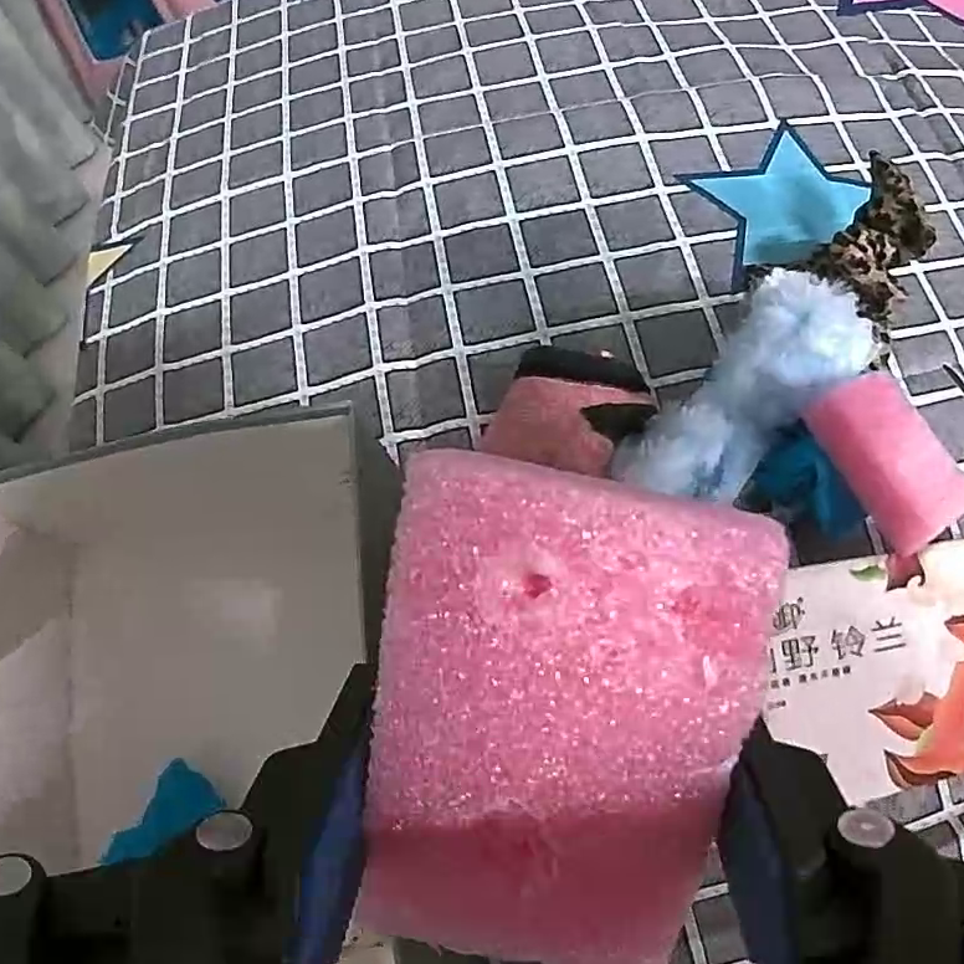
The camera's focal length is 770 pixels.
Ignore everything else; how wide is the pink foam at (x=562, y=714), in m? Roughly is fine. 0.05 meters wide.
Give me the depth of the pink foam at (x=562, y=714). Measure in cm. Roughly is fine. 9 centimeters from the camera.
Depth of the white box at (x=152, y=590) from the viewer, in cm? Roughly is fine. 35 centimeters or so.
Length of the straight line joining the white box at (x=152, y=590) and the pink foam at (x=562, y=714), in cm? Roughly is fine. Close to 33 centimeters.
